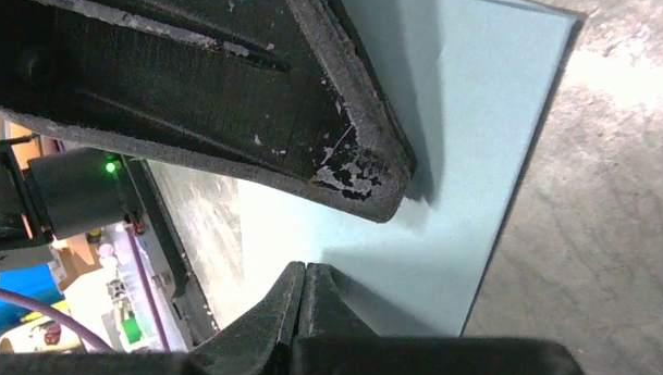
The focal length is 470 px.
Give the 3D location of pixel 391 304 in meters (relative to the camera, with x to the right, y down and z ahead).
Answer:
(0.016, 0.031, 0.124)

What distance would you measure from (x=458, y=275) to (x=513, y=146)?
3.2 cm

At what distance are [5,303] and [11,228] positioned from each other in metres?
2.364

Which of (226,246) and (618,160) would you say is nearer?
(618,160)

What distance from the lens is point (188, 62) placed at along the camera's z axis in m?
0.090

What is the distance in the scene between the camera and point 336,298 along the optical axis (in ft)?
0.348

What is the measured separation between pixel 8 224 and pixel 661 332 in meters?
0.334

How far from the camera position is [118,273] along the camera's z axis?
2.329 ft

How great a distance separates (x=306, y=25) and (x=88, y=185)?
29.8 cm

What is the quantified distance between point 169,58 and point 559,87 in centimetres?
6.8

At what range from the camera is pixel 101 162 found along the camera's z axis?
339mm

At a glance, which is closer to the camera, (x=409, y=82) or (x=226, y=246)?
(x=409, y=82)

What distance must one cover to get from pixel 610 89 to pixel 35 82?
0.096 metres

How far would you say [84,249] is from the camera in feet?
2.200

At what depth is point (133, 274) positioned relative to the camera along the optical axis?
57.1 centimetres

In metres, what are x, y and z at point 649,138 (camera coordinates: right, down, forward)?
(0.043, -0.007, 0.063)

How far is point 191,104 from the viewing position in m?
0.093

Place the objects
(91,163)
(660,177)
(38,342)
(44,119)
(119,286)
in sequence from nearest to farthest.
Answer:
(660,177) < (44,119) < (91,163) < (119,286) < (38,342)

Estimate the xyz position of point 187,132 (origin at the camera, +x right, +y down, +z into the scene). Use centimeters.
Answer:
(-2.9, -1.1, 9.5)

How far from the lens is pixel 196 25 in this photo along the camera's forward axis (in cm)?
8.6

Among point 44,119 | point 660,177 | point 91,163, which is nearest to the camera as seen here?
point 660,177

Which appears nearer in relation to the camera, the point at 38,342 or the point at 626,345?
the point at 626,345

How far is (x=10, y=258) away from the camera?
0.991 ft
